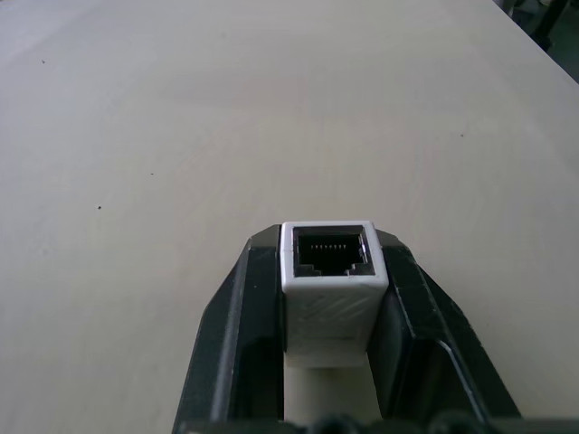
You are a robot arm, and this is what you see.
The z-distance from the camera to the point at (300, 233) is 0.08 metres.
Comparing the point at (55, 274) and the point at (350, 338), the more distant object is the point at (55, 274).
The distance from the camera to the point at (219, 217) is 0.12 metres.
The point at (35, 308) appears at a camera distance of 0.10 metres.
